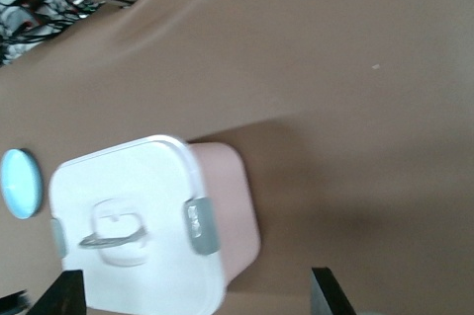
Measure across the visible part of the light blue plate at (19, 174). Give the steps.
True span: about 18.5 cm
Edges: (17, 149), (24, 218)
Span in pixels = sqrt((24 - 17)^2 + (218 - 149)^2) = 69 px
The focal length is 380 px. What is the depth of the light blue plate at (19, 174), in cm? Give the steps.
Depth = focal length * true span / span in pixels = 380 * 18.5 / 69 = 101.9 cm
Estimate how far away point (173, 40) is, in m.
0.646
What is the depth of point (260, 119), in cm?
56.3
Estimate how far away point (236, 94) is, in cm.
58.3
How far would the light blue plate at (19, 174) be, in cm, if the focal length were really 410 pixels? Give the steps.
Depth = focal length * true span / span in pixels = 410 * 18.5 / 69 = 109.9 cm
